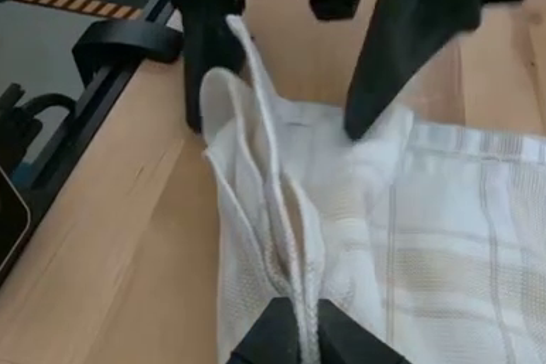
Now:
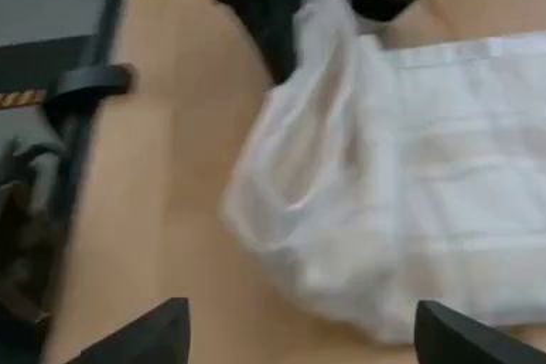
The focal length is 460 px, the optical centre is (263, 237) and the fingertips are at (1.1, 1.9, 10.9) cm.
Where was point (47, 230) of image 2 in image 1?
[14, 203]
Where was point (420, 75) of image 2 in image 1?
[427, 163]
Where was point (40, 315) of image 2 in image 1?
out of view
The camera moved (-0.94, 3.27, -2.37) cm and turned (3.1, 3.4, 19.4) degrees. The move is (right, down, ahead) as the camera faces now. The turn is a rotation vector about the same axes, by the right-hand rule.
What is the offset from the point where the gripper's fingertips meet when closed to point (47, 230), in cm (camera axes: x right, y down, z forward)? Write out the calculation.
Match in image 1: (14, 203)
Lens distortion: small
Without the rotation = (14, 203) rotated by (-3.1, -3.4, -19.4) degrees = (-15, 319)
Parallax in y = 319 - 230 = 89 px
Pixels from centre = 319 - 237 = 82 px
Depth = (focal length × move down - pixels from centre × move ahead) / parallax = (460 × 3.27 - 82 × (-2.37)) / 89 = (1504.2 - (-194.34)) / 89 = 1698.54 / 89 = 19.1 cm
Right of the camera = (x - centre x) × depth / focal length = (47 - 263) × 19.1 / 460 = -9.0 cm
Down from the camera = (y - centre y) × depth / focal length = (230 - 237) × 19.1 / 460 = -0.3 cm
Offset = (right, down, depth) - fingertips = (-9.0, -0.3, 19.1) - (1.1, 1.9, 10.9) = (-10.1, -2.2, 8.2) cm
Between the fingers? no
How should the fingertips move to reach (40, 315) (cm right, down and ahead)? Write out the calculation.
Match in image 1: out of view, so can't triangulate
Depth by eye ≈ 18.2 cm
Right of the camera = (x - centre x) × depth / focal length = (40 - 263) × 18.2 / 460 = -8.8 cm
Down from the camera = (y - centre y) × depth / focal length = (315 - 237) × 18.2 / 460 = 3.1 cm
Offset = (right, down, depth) - fingertips = (-8.8, 3.1, 18.2) - (1.1, 1.9, 10.9) = (-9.9, 1.2, 7.3) cm
Between the fingers? no
